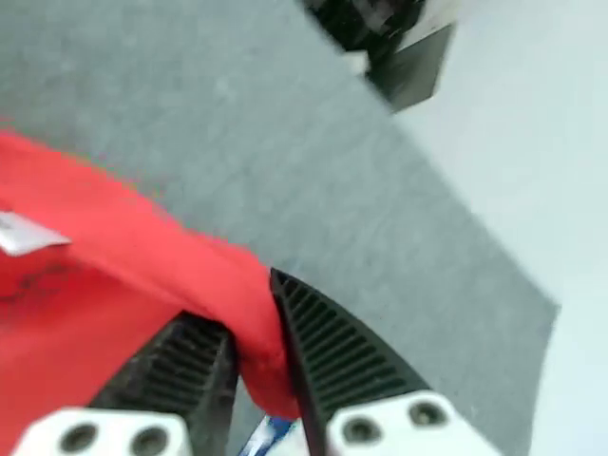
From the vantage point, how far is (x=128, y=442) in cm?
7.0

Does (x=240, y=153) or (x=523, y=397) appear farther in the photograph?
(x=523, y=397)

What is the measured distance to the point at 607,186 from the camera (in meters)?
0.597

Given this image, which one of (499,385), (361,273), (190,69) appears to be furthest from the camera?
(499,385)

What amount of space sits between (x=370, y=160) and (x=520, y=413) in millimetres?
330

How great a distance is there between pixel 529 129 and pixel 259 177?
635 mm

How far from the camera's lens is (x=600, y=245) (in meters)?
0.560

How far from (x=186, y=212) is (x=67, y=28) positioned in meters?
0.120

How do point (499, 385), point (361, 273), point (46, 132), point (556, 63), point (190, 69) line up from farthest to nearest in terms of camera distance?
point (556, 63) > point (499, 385) > point (361, 273) > point (190, 69) > point (46, 132)

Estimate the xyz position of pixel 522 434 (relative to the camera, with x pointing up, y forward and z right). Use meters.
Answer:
(-0.230, 0.469, 0.243)

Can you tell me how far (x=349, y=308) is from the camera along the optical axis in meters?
0.338

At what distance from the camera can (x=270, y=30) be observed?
0.321 m

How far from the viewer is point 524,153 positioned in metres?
0.734

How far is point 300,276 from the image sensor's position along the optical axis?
313 mm

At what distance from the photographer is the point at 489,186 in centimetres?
75.4

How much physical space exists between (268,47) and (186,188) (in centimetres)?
12.8

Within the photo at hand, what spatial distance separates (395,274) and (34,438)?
33.2 cm

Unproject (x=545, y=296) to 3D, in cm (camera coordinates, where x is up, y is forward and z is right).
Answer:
(-9.1, 53.0, 30.2)

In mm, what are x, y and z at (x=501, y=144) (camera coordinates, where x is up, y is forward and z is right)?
(141, 786, 367)

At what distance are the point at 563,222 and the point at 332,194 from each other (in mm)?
446

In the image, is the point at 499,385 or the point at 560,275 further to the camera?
the point at 560,275

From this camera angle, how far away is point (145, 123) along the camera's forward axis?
259mm

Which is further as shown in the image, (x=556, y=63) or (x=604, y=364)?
(x=556, y=63)
